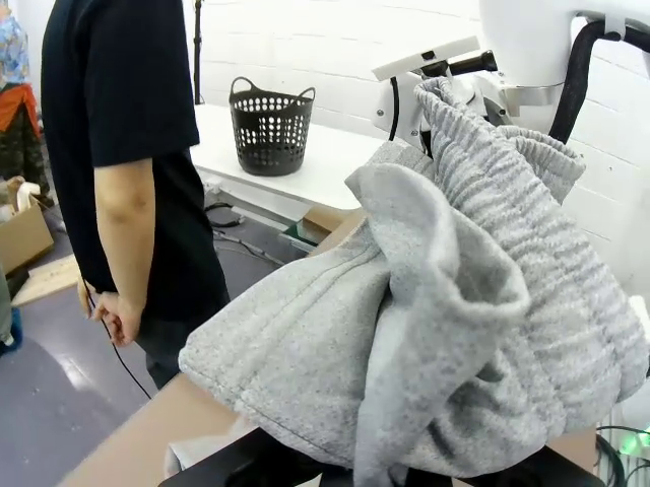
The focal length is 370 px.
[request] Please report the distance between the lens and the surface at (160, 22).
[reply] About 1.1 feet
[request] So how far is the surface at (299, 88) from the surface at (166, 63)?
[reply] About 5.4 feet
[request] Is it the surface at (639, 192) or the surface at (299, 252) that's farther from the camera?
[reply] The surface at (299, 252)
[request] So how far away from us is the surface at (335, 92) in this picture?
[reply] About 5.9 feet
